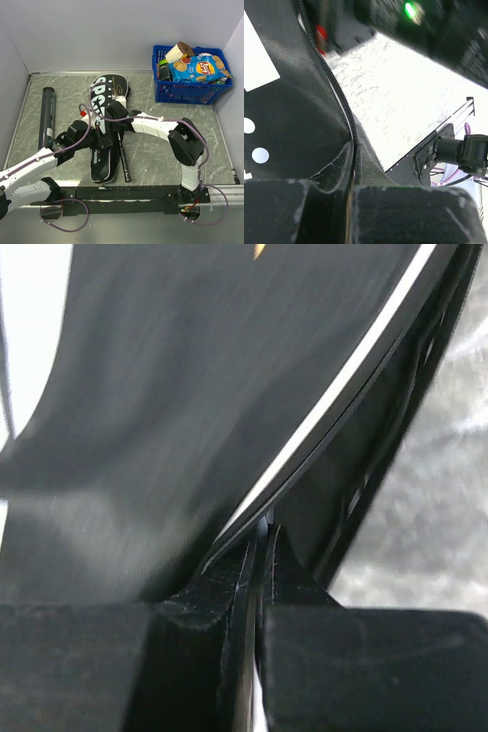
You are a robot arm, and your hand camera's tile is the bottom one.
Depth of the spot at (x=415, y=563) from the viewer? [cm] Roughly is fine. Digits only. 19
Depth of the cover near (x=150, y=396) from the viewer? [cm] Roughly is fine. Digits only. 21
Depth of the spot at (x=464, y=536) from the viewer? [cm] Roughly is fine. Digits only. 19
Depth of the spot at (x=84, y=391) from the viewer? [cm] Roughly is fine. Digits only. 22
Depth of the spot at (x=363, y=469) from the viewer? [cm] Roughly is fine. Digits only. 19
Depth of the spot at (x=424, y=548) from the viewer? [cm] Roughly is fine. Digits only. 19
